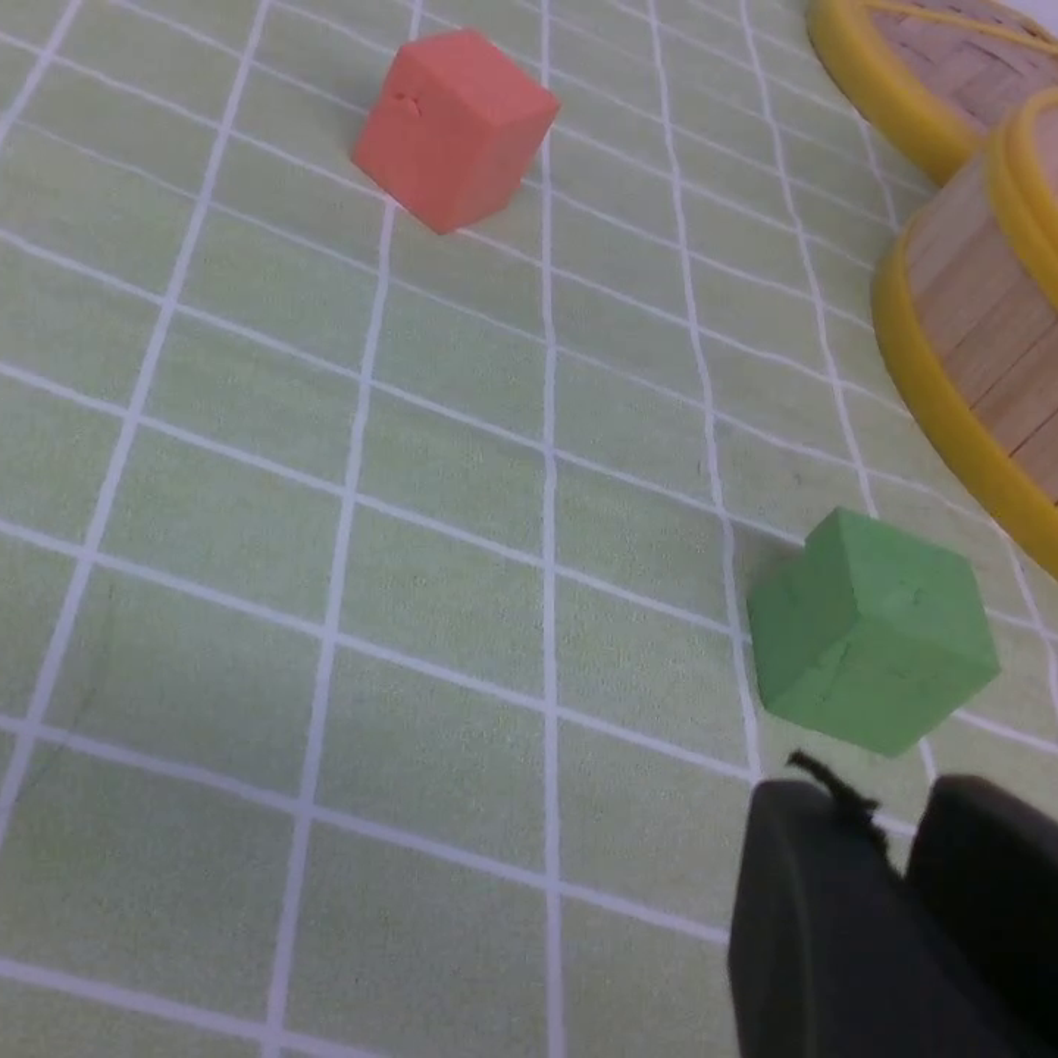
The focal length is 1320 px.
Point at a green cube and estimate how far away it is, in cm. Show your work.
Pixel: (870, 631)
Opposite edges: (752, 587), (986, 683)
Size in pixels = sqrt((986 - 752)^2 + (683 - 587)^2) = 253 px
Actual size ≈ 5.4 cm
Depth = focal length * actual size / size in pixels = 1320 * 5.4 / 253 = 28.2 cm
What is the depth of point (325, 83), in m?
0.396
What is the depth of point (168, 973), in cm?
20.1
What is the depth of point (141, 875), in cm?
21.0
